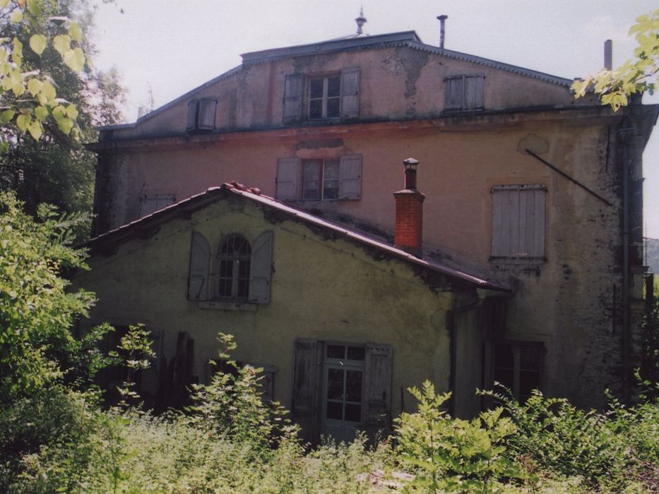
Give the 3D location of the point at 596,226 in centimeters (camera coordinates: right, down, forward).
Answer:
(558, -42, 1071)

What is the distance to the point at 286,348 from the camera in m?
9.07

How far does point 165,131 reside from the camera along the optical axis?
14.8 m

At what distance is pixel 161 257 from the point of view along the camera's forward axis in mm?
10151

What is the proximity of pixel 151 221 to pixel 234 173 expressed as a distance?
409 cm

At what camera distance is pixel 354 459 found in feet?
18.2

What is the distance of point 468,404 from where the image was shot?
9.24 metres

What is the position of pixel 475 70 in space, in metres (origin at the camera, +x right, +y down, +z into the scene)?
(3.42, -4.12, 12.02)

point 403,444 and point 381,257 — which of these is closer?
point 403,444

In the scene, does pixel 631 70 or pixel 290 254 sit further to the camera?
pixel 290 254

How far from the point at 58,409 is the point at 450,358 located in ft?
17.7

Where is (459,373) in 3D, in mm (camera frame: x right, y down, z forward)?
(2160, 2105, 8552)

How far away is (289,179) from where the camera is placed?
1322 centimetres

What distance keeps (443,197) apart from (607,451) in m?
7.17

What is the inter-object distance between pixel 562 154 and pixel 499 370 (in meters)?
4.84

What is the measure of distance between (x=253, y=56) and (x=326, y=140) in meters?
3.55

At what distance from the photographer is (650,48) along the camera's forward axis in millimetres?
4175

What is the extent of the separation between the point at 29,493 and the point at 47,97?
3603 millimetres

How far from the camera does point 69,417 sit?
5.67 metres

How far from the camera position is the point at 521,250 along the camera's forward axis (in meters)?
11.0

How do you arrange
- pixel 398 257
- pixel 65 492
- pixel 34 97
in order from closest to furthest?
1. pixel 34 97
2. pixel 65 492
3. pixel 398 257

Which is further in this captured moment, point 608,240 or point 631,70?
point 608,240

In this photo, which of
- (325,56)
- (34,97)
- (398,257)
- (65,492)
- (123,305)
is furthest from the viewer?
(325,56)
